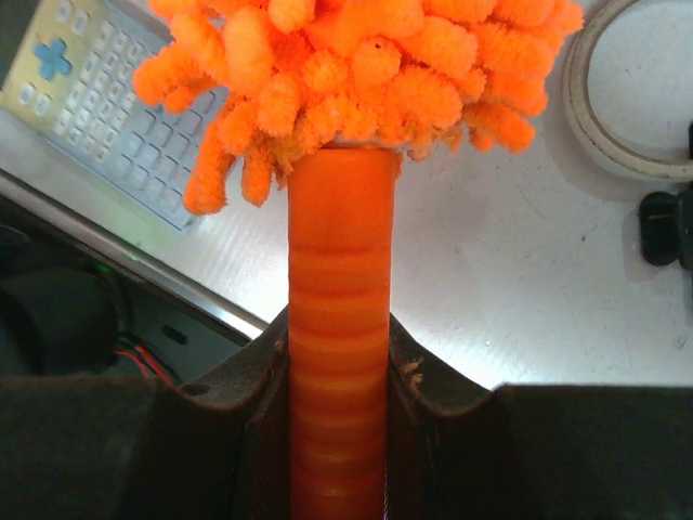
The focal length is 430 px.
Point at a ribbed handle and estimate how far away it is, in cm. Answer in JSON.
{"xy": [340, 186], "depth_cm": 8.5}
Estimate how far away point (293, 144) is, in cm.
8.2
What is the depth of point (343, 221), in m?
0.086
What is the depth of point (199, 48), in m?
0.074
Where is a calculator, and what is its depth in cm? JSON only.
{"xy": [70, 53], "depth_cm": 21.5}
